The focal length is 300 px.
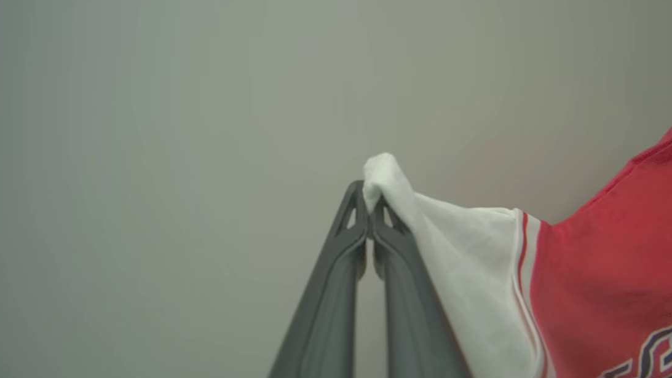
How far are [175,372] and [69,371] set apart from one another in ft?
0.35

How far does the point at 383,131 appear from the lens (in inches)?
11.80

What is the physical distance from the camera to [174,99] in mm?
304

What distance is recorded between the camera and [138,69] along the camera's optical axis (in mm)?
298

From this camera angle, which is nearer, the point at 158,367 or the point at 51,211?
the point at 51,211

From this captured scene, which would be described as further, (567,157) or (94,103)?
(567,157)

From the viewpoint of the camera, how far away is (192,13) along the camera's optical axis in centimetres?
29.4

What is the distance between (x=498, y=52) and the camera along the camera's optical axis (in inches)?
11.95

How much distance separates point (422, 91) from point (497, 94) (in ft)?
0.29

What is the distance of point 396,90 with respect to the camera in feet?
0.98

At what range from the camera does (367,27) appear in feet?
0.98

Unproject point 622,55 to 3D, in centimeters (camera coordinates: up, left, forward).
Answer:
(16.2, -34.7, 31.7)

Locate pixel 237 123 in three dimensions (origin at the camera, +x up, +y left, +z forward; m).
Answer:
(0.066, 0.098, 0.300)

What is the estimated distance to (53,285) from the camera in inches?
11.80

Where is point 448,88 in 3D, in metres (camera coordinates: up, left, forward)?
(0.106, -0.120, 0.304)

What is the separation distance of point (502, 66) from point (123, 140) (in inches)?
15.66

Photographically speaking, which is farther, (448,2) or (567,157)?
(567,157)

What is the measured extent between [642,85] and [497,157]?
0.732ft

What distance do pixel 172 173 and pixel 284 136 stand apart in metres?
0.11

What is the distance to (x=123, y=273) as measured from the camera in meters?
0.30

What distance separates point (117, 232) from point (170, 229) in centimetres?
4.8
